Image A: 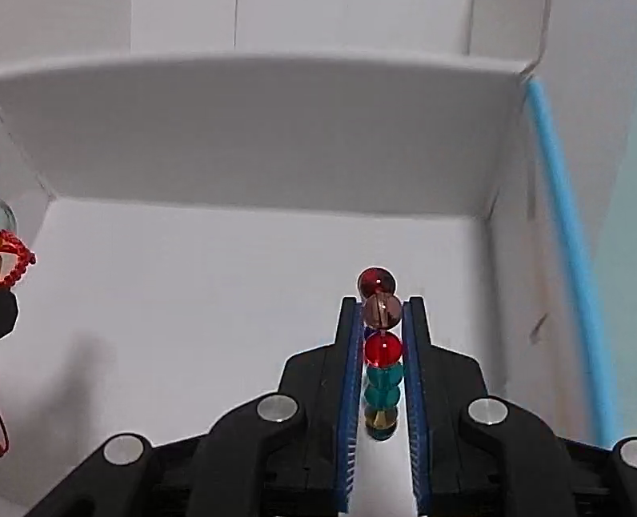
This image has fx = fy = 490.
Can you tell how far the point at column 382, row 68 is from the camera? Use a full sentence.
The distance from the camera to the point at column 382, row 68 is 0.224 meters.

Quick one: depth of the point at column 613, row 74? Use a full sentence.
The distance between the camera and the point at column 613, row 74 comes out to 0.409 meters.

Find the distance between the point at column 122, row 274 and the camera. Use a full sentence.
Looking through the camera, the point at column 122, row 274 is about 0.309 meters away.

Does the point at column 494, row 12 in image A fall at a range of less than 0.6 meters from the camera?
Yes.

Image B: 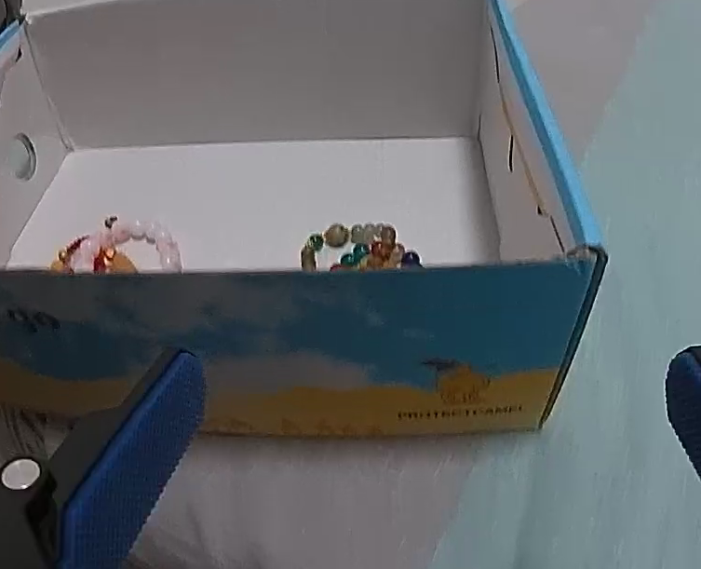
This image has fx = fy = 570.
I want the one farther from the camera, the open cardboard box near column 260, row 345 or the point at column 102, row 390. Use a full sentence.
For the open cardboard box near column 260, row 345 versus the point at column 102, row 390, the deeper object is the point at column 102, row 390.

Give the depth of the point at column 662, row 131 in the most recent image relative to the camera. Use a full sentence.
In camera coordinates, the point at column 662, row 131 in the most recent image has a depth of 0.395 meters.

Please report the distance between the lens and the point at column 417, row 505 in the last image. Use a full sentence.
The camera sees the point at column 417, row 505 in the last image at a depth of 0.234 meters.

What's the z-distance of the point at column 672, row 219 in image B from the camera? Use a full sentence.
Looking through the camera, the point at column 672, row 219 in image B is about 0.323 meters away.

